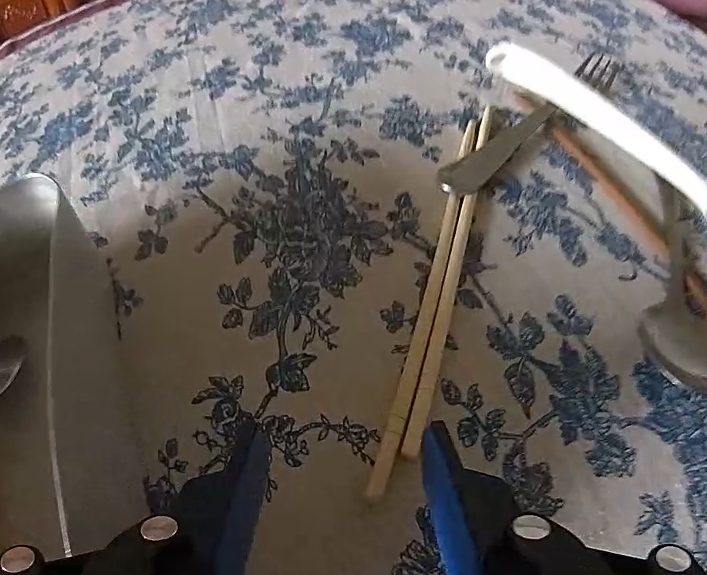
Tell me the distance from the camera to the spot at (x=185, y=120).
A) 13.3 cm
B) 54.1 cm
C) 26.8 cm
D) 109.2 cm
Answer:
C
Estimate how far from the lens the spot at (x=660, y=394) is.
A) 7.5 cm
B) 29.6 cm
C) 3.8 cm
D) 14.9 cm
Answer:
D
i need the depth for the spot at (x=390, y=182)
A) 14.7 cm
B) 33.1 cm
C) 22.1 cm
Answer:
C
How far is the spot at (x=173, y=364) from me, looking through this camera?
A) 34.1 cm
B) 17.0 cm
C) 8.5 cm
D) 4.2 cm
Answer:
B
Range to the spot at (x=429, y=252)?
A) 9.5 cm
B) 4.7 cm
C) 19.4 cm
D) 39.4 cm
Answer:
C
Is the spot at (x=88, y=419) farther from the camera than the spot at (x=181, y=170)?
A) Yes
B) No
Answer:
B
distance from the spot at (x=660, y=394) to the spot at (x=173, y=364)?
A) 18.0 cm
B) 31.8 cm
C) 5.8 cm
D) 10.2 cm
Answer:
A
